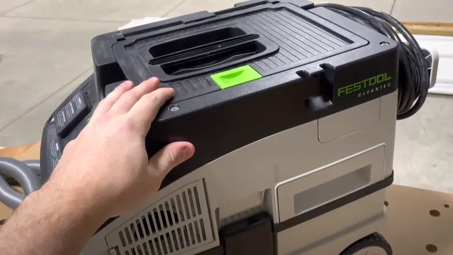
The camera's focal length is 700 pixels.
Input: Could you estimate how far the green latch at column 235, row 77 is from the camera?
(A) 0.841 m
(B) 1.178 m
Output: A
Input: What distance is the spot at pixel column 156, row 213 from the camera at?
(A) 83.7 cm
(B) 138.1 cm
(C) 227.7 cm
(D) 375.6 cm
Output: A
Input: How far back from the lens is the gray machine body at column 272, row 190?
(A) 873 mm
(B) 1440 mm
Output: A
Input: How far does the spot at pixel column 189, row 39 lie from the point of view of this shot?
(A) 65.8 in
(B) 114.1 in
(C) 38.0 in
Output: C
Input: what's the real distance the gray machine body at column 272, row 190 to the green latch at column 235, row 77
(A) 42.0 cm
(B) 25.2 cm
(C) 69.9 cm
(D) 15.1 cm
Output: D
